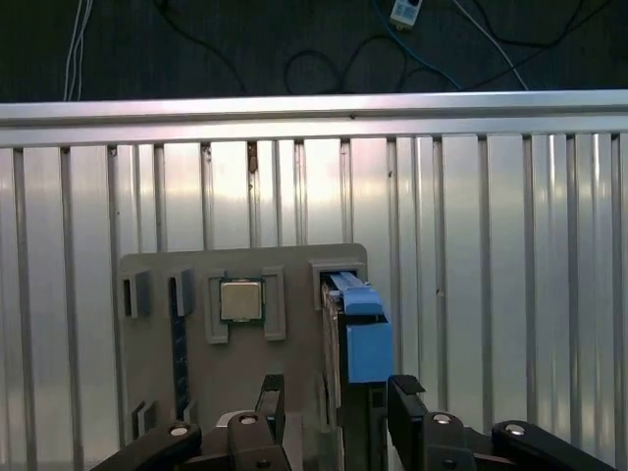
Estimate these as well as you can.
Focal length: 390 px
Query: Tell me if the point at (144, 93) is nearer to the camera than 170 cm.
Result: yes
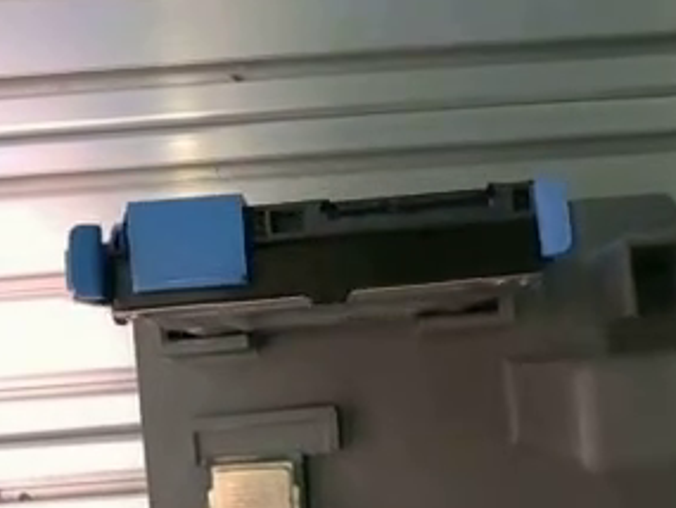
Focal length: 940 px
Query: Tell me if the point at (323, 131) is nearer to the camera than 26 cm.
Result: no
